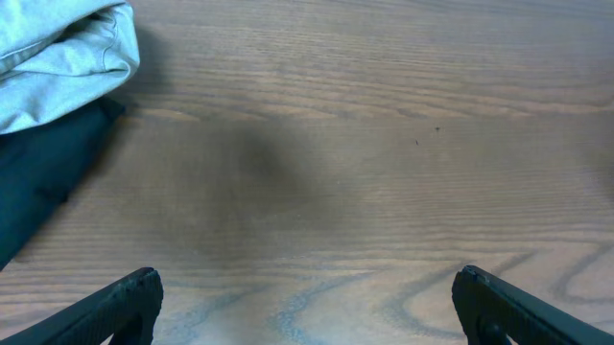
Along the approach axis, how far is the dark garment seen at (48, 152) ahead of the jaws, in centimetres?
14.8
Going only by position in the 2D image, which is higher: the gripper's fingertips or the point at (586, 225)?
the point at (586, 225)
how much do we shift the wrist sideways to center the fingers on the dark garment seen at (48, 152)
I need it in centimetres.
20.0 to the left
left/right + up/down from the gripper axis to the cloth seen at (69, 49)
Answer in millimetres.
180 to the left, 54 up
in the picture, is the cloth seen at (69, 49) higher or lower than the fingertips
higher
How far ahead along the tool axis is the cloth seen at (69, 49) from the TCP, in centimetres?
17.8
